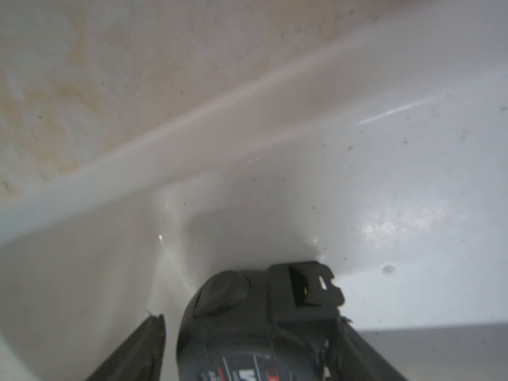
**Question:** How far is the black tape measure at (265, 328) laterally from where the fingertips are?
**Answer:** Right by 1.0 cm.

